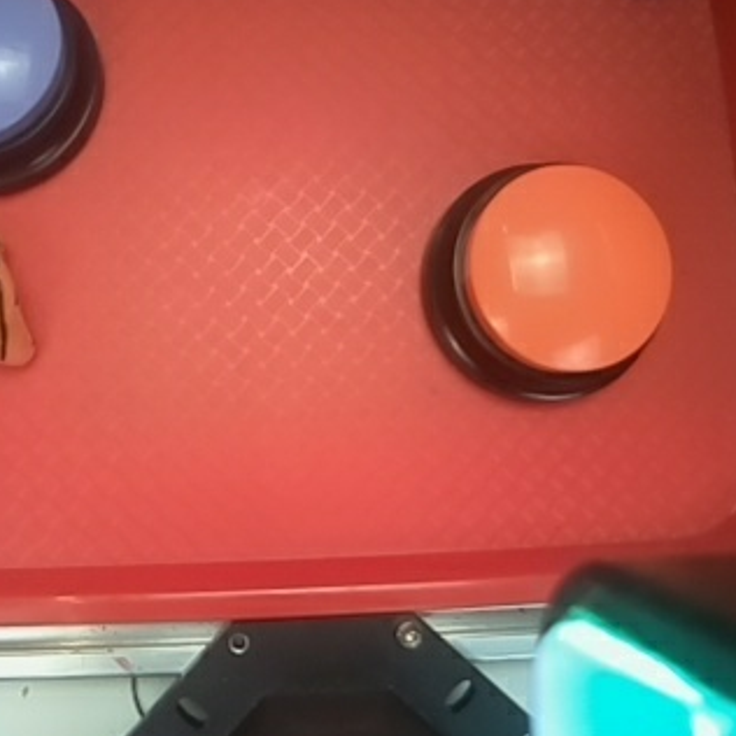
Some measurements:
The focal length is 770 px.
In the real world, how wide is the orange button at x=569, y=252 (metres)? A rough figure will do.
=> 0.07 m
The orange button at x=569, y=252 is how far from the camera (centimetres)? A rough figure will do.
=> 26 cm
